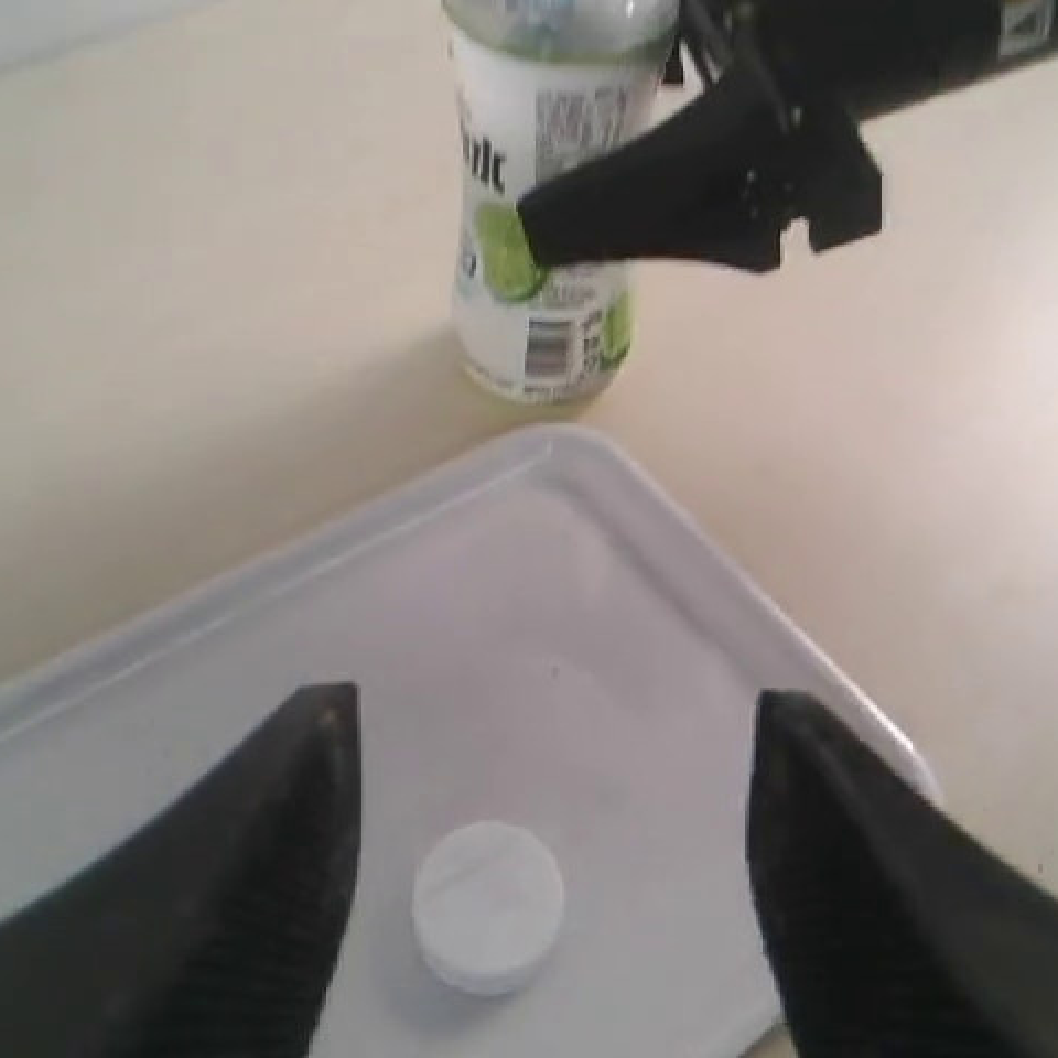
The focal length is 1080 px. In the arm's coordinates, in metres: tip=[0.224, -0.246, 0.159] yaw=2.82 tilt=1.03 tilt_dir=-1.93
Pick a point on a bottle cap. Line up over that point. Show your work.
Bottle cap: at (488, 904)
Spot straight below the gripper: below the image
Gap right in the image ≈ -0.009 m
Gap up in the image ≈ 0.036 m
Image right, in the arm's axes = (cos(yaw), sin(yaw)) = (cos(2.82), sin(2.82)) = (-0.949, 0.316)
Image up, in the arm's axes = (-sin(yaw), cos(yaw)) = (-0.316, -0.949)
Move = gap right × image right + gap up × image up = -0.009 × (-0.949, 0.316) + 0.036 × (-0.316, -0.949) = (-0.003, -0.037) m
Target = tip + move = (0.224, -0.246) + (-0.003, -0.037) = (0.221, -0.283) m
Length of the move = √((-0.003)² + (-0.037)²) = 0.037 m
Lined up before moving (within 0.02 m)? 0.037 ≥ 0.02, so no
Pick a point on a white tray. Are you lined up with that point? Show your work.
White tray: at (583, 574)
Spot straight below the gripper: below the image
Gap right in the image ≈ 0.017 m
Gap up in the image ≈ 0.138 m
Image right, in the arm's axes = (cos(yaw), sin(yaw)) = (cos(2.82), sin(2.82)) = (-0.949, 0.316)
Image up, in the arm's axes = (-sin(yaw), cos(yaw)) = (-0.316, -0.949)
Move = gap right × image right + gap up × image up = 0.017 × (-0.949, 0.316) + 0.138 × (-0.316, -0.949) = (-0.060, -0.126) m
Target = tip + move = (0.224, -0.246) + (-0.060, -0.126) = (0.164, -0.372) m
Length of the move = √((-0.060)² + (-0.126)²) = 0.140 m
Lined up (within 0.02 m)? 0.140 ≥ 0.02, so no
